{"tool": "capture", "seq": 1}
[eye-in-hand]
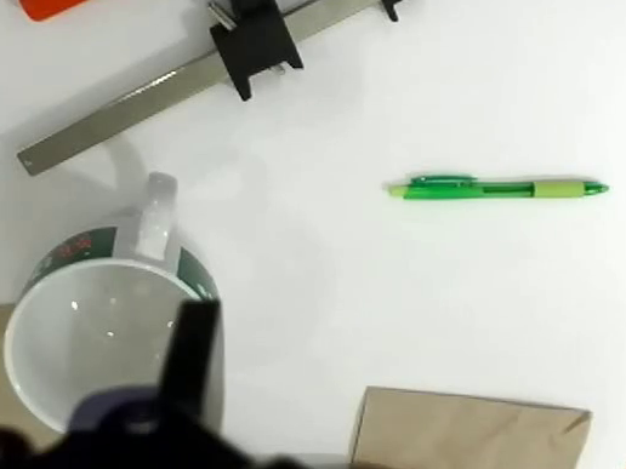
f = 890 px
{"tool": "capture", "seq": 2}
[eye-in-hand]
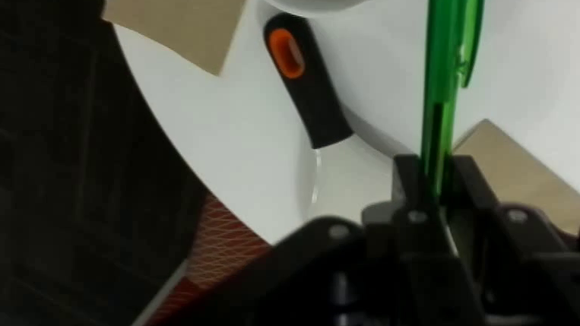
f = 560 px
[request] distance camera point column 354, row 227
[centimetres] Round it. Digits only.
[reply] 12
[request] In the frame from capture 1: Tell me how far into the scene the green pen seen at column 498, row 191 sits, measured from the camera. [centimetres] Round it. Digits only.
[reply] 56
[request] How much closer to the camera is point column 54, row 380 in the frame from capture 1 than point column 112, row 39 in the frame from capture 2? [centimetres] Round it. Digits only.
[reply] 108
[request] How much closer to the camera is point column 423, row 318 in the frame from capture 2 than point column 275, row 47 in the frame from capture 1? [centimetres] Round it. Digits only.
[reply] 41
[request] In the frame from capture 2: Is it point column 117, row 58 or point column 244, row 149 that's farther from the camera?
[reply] point column 117, row 58
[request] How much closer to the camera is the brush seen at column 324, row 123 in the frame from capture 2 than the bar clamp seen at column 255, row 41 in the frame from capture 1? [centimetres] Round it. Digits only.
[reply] 7
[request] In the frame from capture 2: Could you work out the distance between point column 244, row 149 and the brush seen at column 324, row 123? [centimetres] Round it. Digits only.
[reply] 10
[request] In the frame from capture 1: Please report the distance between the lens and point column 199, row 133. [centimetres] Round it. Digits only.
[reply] 53
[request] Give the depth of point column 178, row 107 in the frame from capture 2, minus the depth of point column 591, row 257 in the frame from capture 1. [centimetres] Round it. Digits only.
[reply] -8
